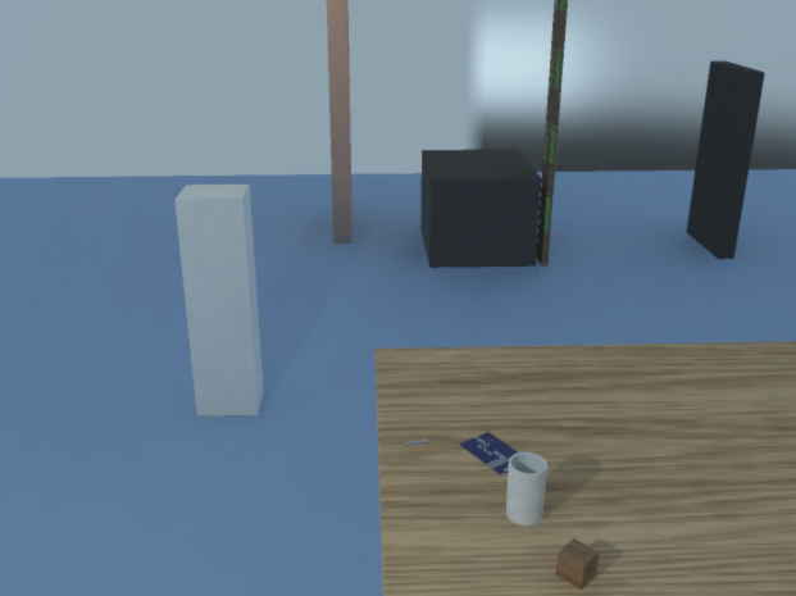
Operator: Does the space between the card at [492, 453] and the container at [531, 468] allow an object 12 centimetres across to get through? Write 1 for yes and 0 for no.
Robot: 0
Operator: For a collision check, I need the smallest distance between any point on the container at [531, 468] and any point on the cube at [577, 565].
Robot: 7 centimetres
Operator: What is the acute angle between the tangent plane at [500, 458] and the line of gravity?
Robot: 90°
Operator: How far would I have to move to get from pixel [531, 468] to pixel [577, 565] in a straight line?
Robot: 14 centimetres
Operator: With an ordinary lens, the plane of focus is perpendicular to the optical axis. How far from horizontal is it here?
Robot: 66°
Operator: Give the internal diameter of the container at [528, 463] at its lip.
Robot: 4 centimetres
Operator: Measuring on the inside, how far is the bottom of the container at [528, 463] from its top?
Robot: 7 centimetres
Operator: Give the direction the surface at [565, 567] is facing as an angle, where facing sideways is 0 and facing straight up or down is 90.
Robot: 0°
